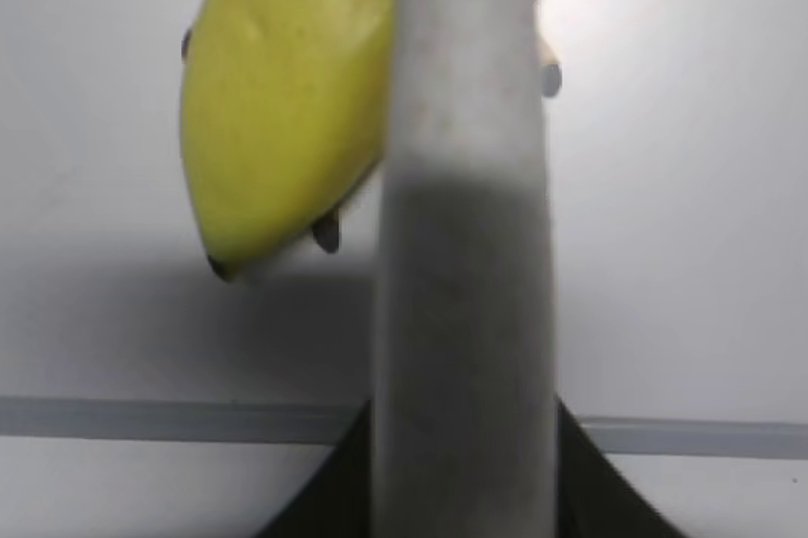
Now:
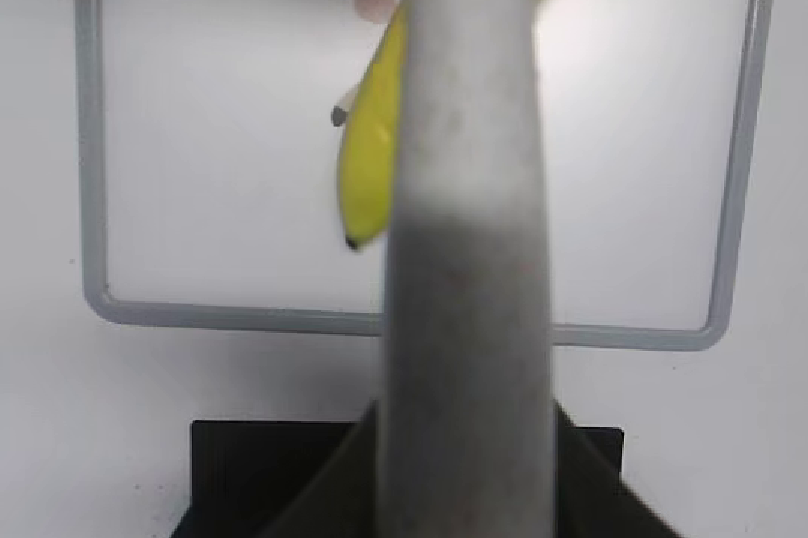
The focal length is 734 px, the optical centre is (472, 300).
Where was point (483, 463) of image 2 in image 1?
moved
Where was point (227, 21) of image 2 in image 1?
out of view
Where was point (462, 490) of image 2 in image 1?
moved
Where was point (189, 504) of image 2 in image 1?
out of view
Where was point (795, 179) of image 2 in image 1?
out of view
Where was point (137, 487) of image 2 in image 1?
out of view
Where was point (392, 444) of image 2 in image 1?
on the gripper
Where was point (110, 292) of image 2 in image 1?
out of view
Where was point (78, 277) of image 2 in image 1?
out of view
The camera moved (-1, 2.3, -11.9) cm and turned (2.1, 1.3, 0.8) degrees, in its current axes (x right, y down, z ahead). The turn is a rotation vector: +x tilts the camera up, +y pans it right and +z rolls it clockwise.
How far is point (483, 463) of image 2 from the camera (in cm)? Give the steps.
Same point in image 1: it moved, so can't triangulate
Depth by eye ≈ 7.8 cm
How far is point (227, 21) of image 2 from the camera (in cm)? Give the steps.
Same point in image 1: out of view, so can't triangulate
Depth by eye ≈ 23.7 cm
